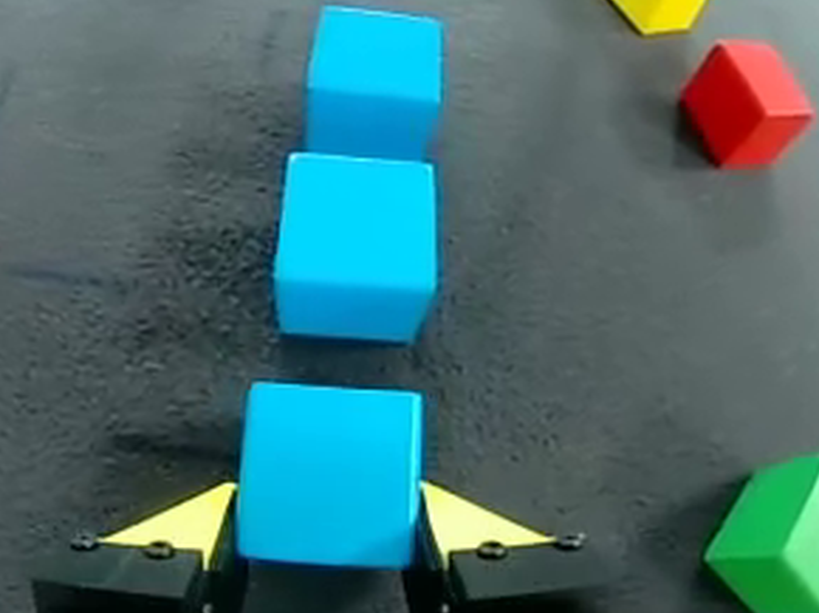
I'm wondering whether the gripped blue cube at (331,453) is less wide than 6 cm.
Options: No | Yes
Yes
